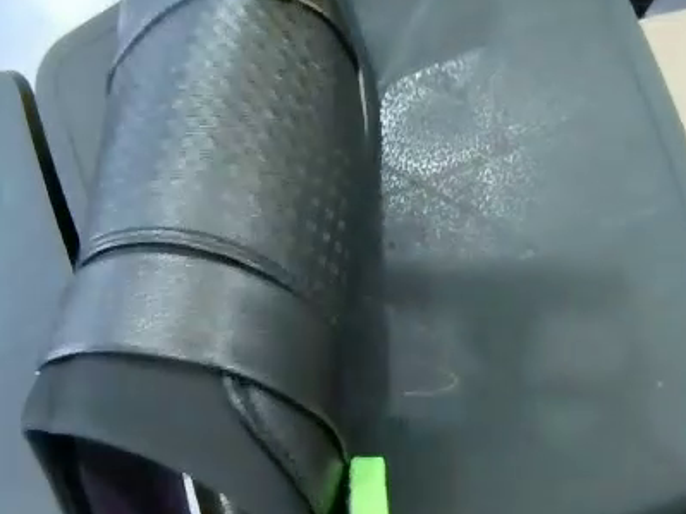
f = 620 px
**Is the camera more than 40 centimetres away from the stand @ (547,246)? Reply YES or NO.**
NO

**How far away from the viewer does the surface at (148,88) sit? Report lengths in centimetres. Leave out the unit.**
13.5

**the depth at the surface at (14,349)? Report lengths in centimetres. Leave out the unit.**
23.4

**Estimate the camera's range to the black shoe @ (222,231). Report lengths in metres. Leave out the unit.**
0.119

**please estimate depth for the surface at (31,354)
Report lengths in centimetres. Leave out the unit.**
23.2

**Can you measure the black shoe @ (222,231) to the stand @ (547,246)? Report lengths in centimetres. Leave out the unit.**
11.5

